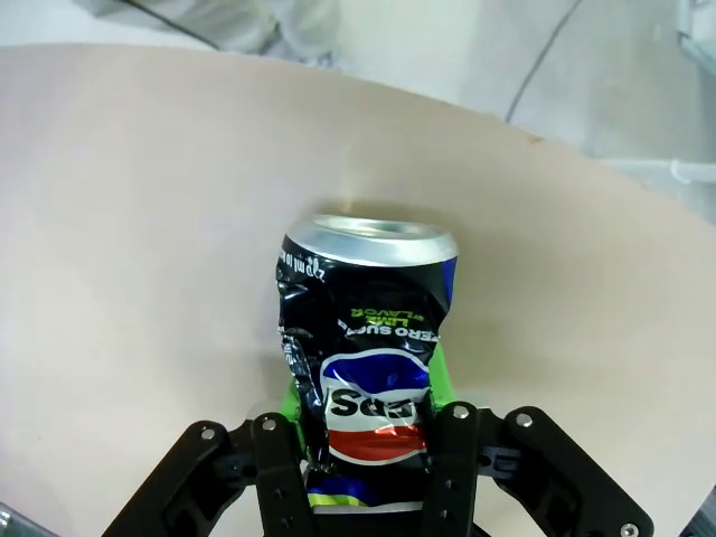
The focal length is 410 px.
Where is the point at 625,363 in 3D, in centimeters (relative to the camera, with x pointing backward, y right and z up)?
(-14.1, 11.5, -3.4)

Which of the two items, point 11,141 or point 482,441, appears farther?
point 11,141

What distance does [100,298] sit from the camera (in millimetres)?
161

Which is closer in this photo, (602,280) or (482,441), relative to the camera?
(482,441)

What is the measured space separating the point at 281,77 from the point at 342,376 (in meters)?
0.105

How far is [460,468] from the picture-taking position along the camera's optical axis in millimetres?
84

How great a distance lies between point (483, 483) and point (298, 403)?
0.339ft

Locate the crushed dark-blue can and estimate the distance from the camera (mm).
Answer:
(368, 337), 109 mm

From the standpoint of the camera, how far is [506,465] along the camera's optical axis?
98mm

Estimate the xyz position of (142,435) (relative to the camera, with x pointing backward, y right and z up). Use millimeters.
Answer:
(-174, -103, -77)

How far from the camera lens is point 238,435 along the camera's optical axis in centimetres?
10.5

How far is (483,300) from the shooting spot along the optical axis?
0.145 metres

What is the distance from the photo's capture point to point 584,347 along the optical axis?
14.3 cm

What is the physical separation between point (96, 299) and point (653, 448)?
0.893ft

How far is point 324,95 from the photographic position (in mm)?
135

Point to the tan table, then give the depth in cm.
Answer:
(135, 224), 15.1 cm

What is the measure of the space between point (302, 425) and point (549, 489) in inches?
2.78

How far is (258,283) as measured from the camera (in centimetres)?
15.2
